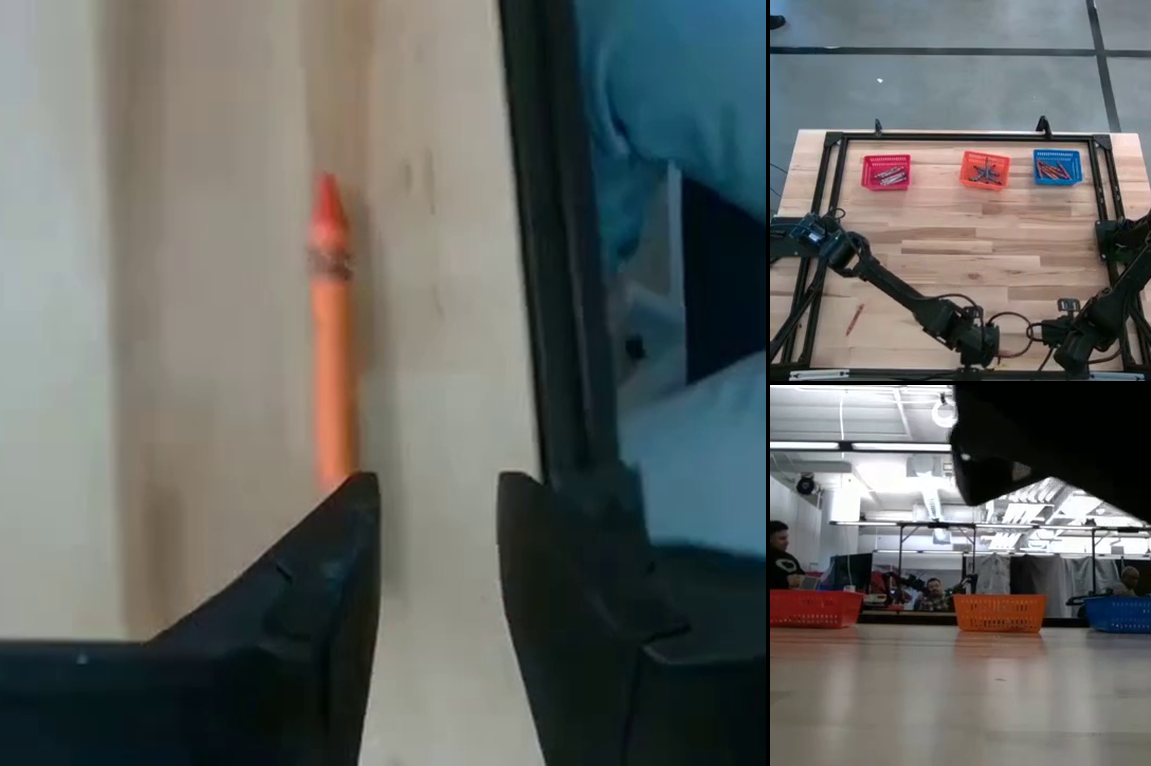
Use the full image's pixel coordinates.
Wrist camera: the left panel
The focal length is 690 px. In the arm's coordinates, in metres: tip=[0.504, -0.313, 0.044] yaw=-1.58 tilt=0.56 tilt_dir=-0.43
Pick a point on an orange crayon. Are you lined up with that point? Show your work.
Orange crayon: at (330, 344)
Going straight down, the gripper lands at: (380, 506)
Offset right in the image ≈ -0.013 m
Offset up in the image ≈ 0.034 m
Image right, in the arm's axes = (cos(yaw), sin(yaw)) = (cos(-1.58), sin(-1.58)) = (-0.009, -1.000)
Image up, in the arm's axes = (-sin(yaw), cos(yaw)) = (1.000, -0.009)
Move = offset right * image right + offset up * image up = -0.013 * (-0.009, -1.000) + 0.034 * (1.000, -0.009) = (0.034, 0.013) m
Goal = tip + move = (0.504, -0.313) + (0.034, 0.013) = (0.538, -0.300) m
Length of the move = sqrt(0.034^2 + 0.013^2) = 0.036 m
Lined up (within 0.02 m)? 0.036 >= 0.02, so no
